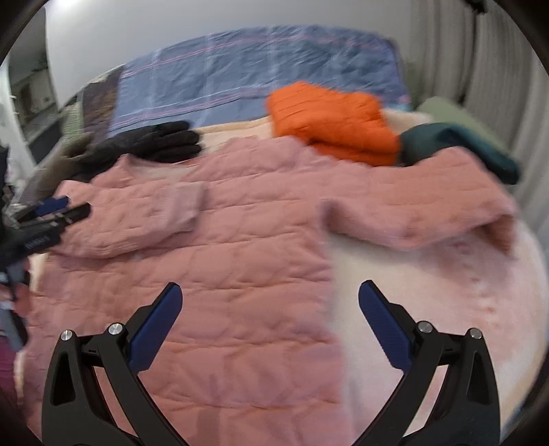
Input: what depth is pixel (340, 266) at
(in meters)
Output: The distance between the lens and pixel (340, 266) is 0.206 m.
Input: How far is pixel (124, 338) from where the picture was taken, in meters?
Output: The distance between the lens and pixel (124, 338) is 0.059 m.
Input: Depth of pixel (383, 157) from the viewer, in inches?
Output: The estimated depth of pixel (383, 157) from the camera is 13.0 in.
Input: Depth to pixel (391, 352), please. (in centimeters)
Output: In camera coordinates, pixel (391, 352) has a depth of 6.8 cm.
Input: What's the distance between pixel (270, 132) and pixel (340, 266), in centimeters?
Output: The distance of pixel (270, 132) from pixel (340, 266) is about 46.6 cm.
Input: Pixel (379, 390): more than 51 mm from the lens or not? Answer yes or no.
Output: Yes.
